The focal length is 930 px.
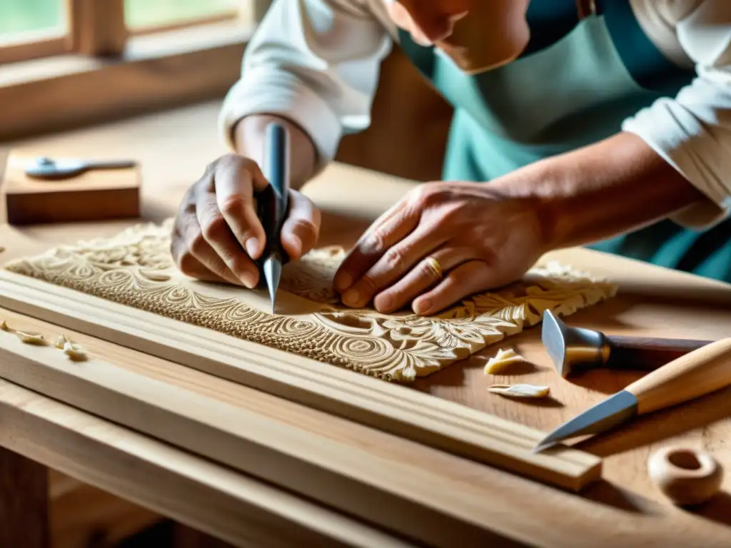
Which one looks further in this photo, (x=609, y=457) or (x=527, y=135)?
(x=527, y=135)

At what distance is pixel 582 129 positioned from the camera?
1501mm

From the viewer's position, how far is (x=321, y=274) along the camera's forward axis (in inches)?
43.9

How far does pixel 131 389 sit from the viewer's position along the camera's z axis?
0.85 m

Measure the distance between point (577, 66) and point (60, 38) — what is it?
1.08 m

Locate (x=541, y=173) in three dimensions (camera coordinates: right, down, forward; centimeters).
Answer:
(22, -13, 115)

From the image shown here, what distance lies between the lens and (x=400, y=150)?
2.35 metres

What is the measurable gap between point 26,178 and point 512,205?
69 centimetres

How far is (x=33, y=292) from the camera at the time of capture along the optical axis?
3.35ft

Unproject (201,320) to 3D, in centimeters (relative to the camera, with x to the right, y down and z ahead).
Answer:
(-17, 5, 97)

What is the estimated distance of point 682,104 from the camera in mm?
1138

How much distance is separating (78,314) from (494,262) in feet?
1.52

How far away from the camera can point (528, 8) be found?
135cm

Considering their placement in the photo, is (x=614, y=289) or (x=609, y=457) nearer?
(x=609, y=457)

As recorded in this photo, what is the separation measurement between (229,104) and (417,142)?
0.97m

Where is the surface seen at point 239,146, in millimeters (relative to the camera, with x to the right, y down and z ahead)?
(-192, -194, 1413)

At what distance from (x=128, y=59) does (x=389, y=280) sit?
1.12m

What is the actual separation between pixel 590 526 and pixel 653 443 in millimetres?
138

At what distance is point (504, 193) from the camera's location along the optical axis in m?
1.13

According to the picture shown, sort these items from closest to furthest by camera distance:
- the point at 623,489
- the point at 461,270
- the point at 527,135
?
the point at 623,489
the point at 461,270
the point at 527,135

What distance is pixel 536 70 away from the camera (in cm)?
145

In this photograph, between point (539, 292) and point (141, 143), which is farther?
point (141, 143)

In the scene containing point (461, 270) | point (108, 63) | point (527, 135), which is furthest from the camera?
point (108, 63)
